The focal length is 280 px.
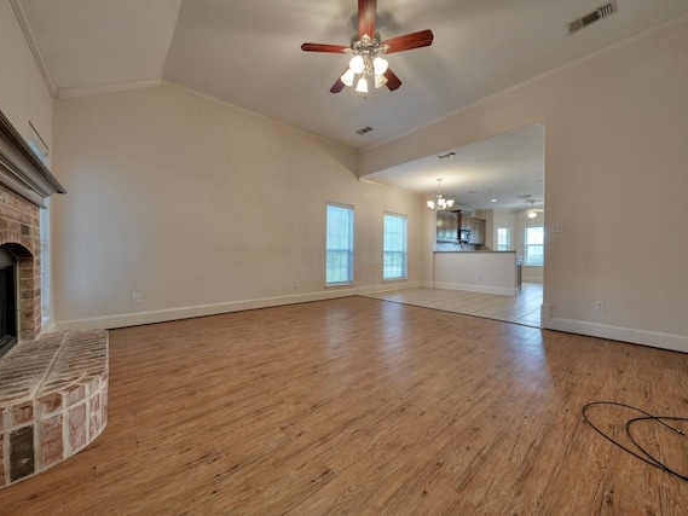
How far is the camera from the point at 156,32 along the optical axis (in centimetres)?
278

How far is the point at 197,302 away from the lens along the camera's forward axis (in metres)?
4.02

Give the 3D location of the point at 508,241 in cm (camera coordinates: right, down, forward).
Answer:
(646, -66, 1101)

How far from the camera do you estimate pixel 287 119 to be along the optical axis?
4.78 m

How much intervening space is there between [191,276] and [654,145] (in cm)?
565

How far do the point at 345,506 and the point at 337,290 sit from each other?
16.0 ft

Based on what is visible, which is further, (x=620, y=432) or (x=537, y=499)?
(x=620, y=432)

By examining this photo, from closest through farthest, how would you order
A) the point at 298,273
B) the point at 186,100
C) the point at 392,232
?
the point at 186,100
the point at 298,273
the point at 392,232

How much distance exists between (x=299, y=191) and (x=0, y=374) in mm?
4337

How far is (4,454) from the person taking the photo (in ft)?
3.69

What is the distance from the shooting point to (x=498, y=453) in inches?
52.3

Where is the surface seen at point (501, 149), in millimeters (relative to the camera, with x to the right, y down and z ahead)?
(2559, -1776, 4558)

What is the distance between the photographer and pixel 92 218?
3233 millimetres

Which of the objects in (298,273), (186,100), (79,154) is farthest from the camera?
(298,273)

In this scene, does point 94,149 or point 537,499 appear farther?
point 94,149

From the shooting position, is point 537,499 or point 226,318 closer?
point 537,499

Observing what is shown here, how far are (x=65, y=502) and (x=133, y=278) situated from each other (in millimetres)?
3043

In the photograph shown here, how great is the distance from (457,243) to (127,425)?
10009mm

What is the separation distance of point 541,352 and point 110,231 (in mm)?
4986

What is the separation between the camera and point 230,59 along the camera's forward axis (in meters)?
3.35

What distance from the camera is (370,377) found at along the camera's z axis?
2.13 m

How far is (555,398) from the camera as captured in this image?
185cm

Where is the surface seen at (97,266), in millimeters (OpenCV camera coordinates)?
(-2975, 104, 3271)
